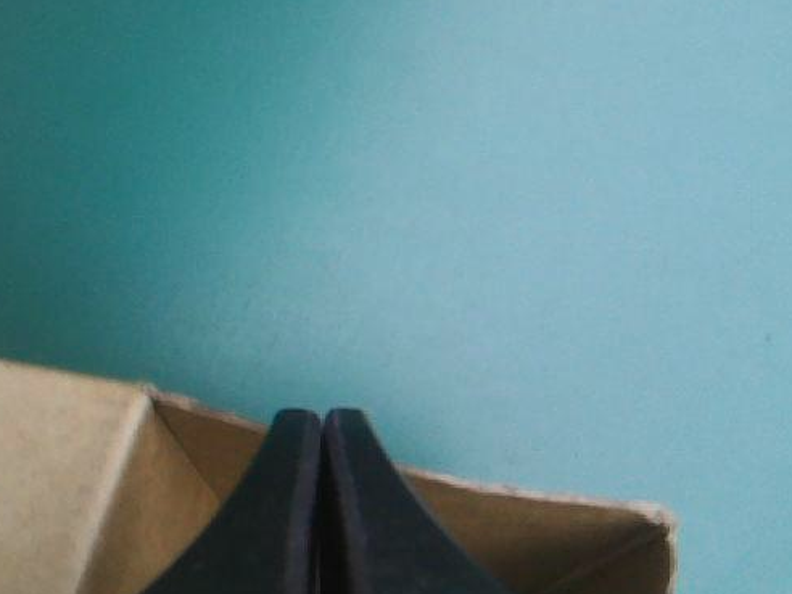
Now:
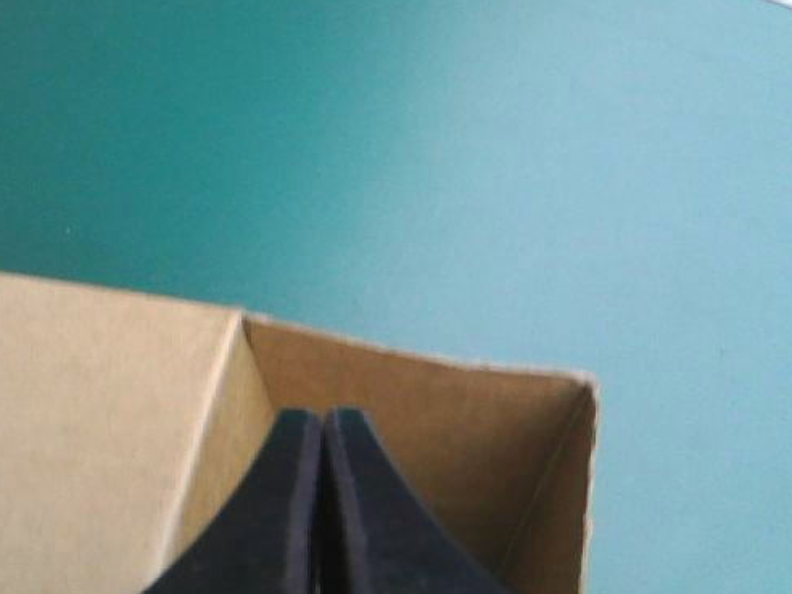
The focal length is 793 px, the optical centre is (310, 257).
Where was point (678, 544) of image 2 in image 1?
[692, 571]
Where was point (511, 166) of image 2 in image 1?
[524, 99]
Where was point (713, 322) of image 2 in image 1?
[756, 305]
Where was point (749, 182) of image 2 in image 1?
out of view
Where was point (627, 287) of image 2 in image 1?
[656, 258]
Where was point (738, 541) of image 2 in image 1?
[761, 568]
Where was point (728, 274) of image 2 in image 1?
[779, 245]
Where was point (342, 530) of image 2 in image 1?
on the gripper
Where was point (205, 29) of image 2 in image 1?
out of view
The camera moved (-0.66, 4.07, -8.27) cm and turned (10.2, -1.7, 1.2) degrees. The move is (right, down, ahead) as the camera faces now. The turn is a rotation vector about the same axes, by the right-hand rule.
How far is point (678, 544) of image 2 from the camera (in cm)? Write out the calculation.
Same point in image 1: (692, 571)
Lens distortion: small
Without the rotation = (692, 571) rotated by (-10.2, 1.7, -1.2) degrees = (768, 746)
Disparity in y = 746 - 544 = 202 px
Pixels from centre = 746 - 257 = 489 px
Depth = (focal length * move down - pixels from centre * move ahead) / disparity = (793 * 4.07 - 489 * (-8.27)) / 202 = (3227.51 - (-4044.03)) / 202 = 7271.54 / 202 = 36.0 cm
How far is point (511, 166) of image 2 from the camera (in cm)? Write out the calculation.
Same point in image 1: (524, 99)
Lens distortion: small
Without the rotation = (524, 99) rotated by (-10.2, 1.7, -1.2) degrees = (543, 237)
Disparity in y = 237 - 166 = 71 px
Pixels from centre = 237 - 257 = -20 px
Depth = (focal length * move down - pixels from centre * move ahead) / disparity = (793 * 4.07 - (-20) * (-8.27)) / 71 = (3227.51 - 165.4) / 71 = 3062.11 / 71 = 43.1 cm
